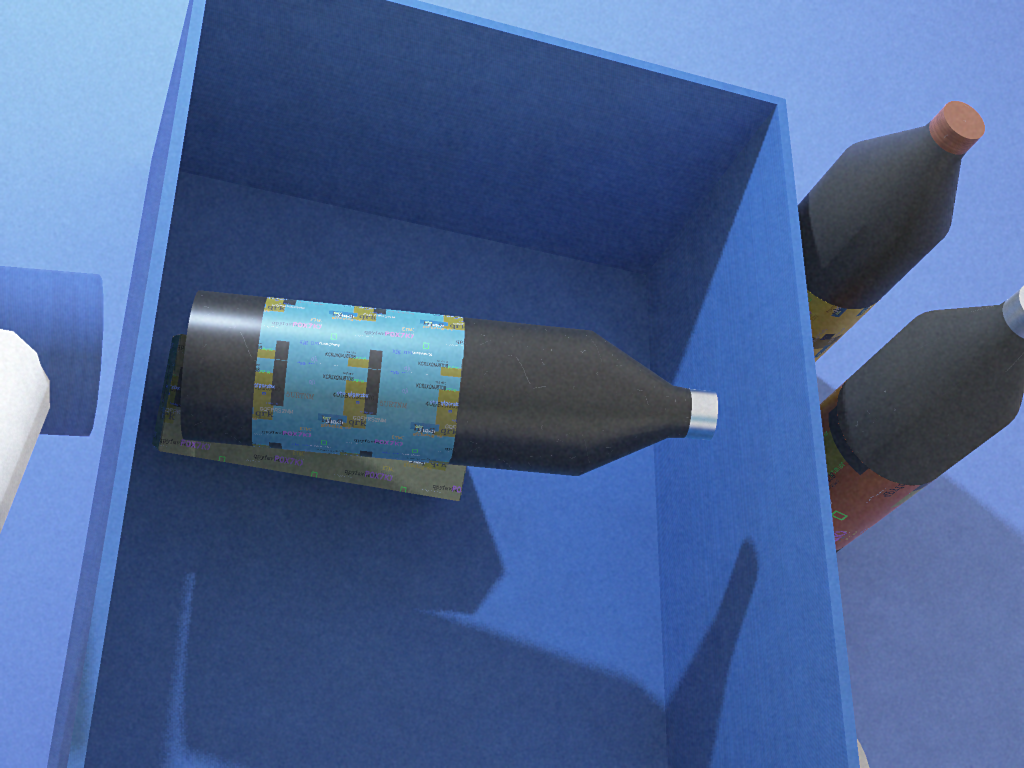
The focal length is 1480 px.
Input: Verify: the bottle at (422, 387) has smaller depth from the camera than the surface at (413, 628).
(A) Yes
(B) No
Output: (A) Yes
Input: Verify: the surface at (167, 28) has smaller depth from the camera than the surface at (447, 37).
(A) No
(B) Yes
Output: (A) No
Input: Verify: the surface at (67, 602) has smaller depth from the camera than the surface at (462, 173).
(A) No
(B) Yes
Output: (B) Yes
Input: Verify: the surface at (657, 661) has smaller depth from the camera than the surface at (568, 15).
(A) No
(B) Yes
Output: (B) Yes
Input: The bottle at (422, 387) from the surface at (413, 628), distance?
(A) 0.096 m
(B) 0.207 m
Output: (B) 0.207 m
